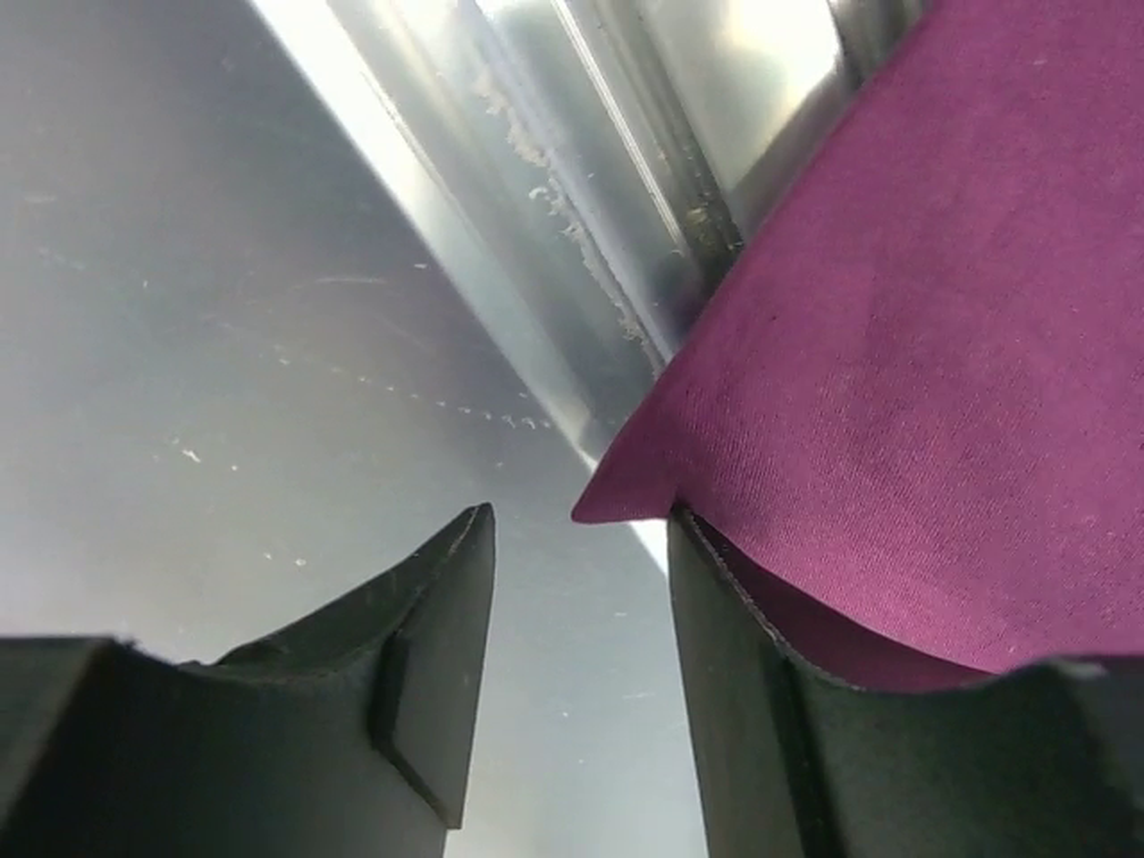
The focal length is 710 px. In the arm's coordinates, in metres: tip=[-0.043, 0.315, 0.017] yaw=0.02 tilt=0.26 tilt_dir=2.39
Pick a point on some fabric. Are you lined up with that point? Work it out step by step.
Fabric: at (900, 406)
Spot straight below the gripper: (579, 524)
Error right in the picture ≈ 0.057 m
Error up in the picture ≈ 0.035 m
Picture right, in the arm's axes = (cos(yaw), sin(yaw)) = (cos(0.02), sin(0.02)) = (1.000, 0.020)
Picture up, in the arm's axes = (-sin(yaw), cos(yaw)) = (-0.020, 1.000)
Move = error right · picture right + error up · picture up = 0.057 · (1.000, 0.020) + 0.035 · (-0.020, 1.000) = (0.056, 0.036) m
New position = tip + move = (-0.043, 0.315) + (0.056, 0.036) = (0.013, 0.351) m
Length of the move = √(0.056² + 0.036²) = 0.067 m
Lined up (within 0.02 m)? 0.067 ≥ 0.02, so no
